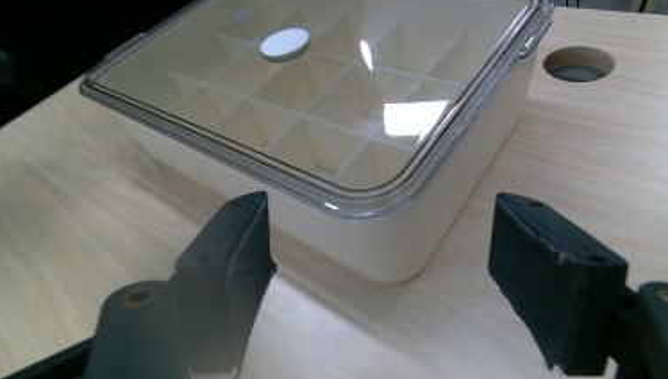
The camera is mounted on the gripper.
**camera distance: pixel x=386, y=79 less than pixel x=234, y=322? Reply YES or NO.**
NO

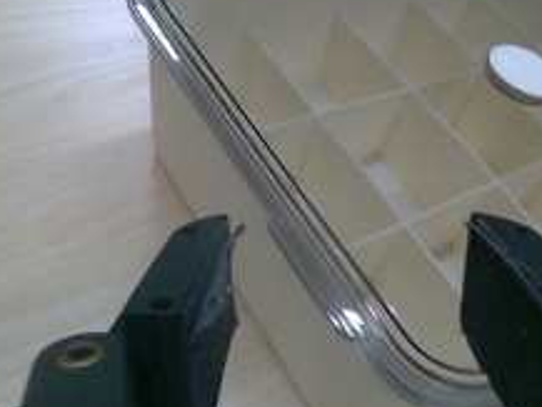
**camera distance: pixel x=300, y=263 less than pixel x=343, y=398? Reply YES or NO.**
YES

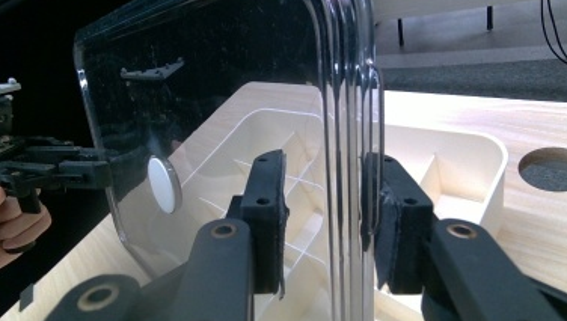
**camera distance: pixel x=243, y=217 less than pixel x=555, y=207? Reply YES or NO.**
YES

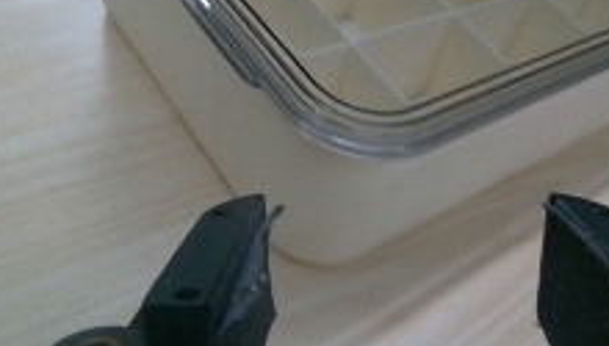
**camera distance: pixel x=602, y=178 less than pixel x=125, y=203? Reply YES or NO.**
NO

